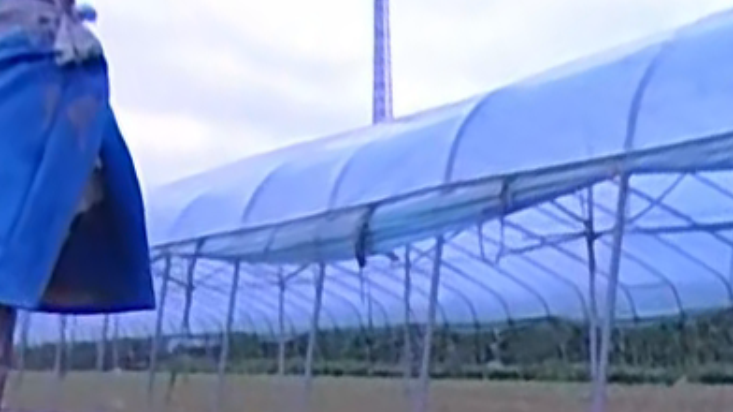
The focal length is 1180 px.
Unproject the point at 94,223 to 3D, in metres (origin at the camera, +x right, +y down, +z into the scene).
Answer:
(-0.231, 0.015, 0.998)

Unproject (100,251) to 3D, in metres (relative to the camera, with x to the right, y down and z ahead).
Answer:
(-0.232, 0.040, 1.023)

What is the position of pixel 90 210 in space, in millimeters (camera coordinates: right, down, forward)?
(-230, 4, 981)

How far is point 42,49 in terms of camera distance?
0.925m

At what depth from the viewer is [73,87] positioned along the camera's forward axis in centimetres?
89.6

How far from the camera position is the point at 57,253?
3.271 feet

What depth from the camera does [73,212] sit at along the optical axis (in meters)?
0.993

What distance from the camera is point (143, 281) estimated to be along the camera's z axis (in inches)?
42.03

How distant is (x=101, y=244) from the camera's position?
40.01 inches

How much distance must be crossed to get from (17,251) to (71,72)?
0.600 feet

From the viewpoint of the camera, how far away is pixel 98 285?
3.427ft

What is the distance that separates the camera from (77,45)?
2.989ft

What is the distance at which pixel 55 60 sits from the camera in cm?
92.4
